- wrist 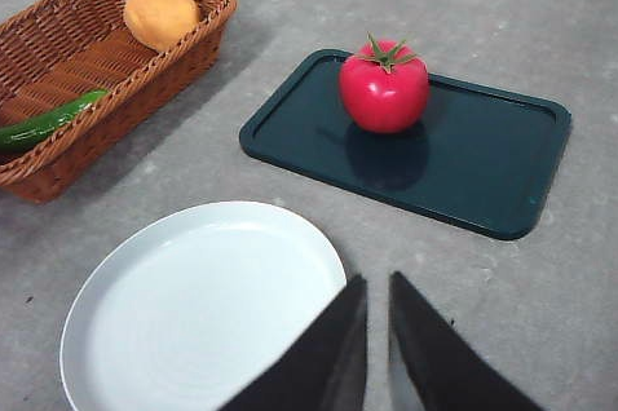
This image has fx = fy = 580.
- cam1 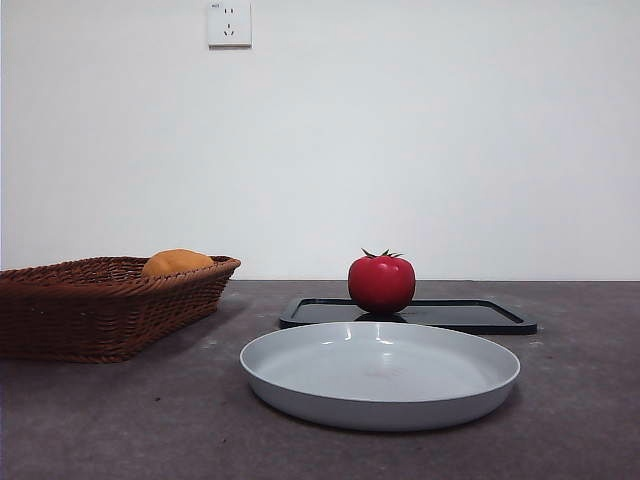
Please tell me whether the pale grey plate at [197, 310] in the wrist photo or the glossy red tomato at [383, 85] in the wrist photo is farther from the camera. glossy red tomato
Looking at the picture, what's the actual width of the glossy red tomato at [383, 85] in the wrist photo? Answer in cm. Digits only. 8
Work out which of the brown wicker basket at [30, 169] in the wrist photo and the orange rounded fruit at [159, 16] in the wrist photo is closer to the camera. brown wicker basket
